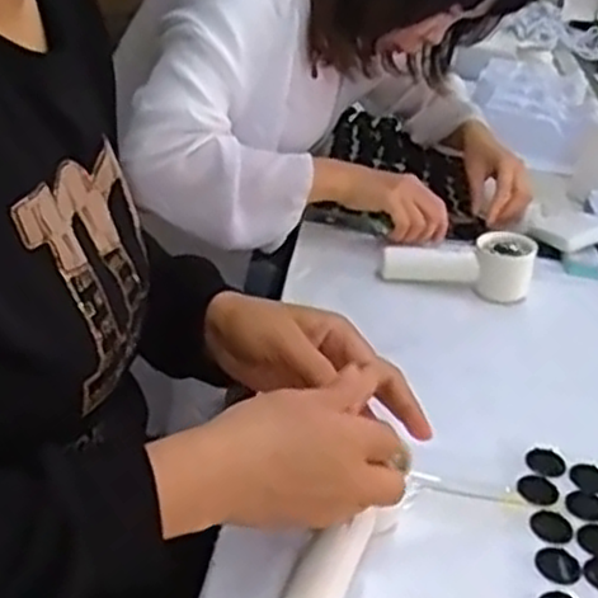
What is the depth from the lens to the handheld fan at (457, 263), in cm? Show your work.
Opposite edges: (383, 248), (532, 277)
True size parallel to the image plane ≈ 15.3 cm
Apparent size = sqrt((532 - 383)^2 + (277 - 248)^2) = 152 px
Focal length ≈ 910 px
Depth = focal length * true size / apparent size = 910 * 15.3 / 152 = 91.6 cm
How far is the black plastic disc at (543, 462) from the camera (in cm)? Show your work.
Opposite edges: (525, 462), (565, 463)
True size parallel to the image plane ≈ 3.1 cm
Apparent size = sqrt((565 - 525)^2 + (463 - 462)^2) = 40 px
Depth = focal length * true size / apparent size = 910 * 3.1 / 40 = 70.5 cm
